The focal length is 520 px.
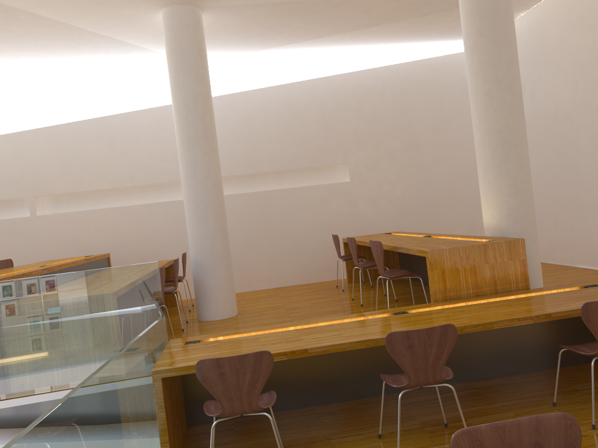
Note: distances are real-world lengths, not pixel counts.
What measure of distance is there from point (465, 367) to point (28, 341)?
119 inches

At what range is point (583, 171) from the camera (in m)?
5.79

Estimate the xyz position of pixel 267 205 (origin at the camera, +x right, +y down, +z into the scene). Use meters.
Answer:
(-0.44, -0.26, 7.31)

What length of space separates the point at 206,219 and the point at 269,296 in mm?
1698

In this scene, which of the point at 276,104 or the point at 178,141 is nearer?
the point at 178,141

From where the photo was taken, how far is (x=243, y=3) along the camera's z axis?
17.7 ft

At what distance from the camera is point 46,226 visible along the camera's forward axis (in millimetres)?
6969

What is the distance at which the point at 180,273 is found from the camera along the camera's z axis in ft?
23.5

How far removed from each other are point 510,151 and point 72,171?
5524 mm

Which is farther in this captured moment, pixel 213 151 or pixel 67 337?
pixel 213 151

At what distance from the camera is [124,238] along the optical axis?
7.09 meters

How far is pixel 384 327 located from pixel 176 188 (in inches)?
194

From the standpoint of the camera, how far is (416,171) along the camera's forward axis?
755 centimetres

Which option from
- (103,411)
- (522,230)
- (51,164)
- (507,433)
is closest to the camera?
(507,433)

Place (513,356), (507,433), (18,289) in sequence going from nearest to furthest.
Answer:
(507,433) → (18,289) → (513,356)

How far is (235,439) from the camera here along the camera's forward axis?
3239 millimetres

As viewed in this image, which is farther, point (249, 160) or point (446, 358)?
point (249, 160)

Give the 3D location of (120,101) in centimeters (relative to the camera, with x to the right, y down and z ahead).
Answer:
(-248, -171, 719)

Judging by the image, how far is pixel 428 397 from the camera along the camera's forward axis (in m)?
3.56

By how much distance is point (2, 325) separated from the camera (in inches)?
133

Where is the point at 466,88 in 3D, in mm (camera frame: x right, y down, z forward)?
(2476, -1994, 7638)

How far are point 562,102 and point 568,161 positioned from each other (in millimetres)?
687

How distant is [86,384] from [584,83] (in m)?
5.72
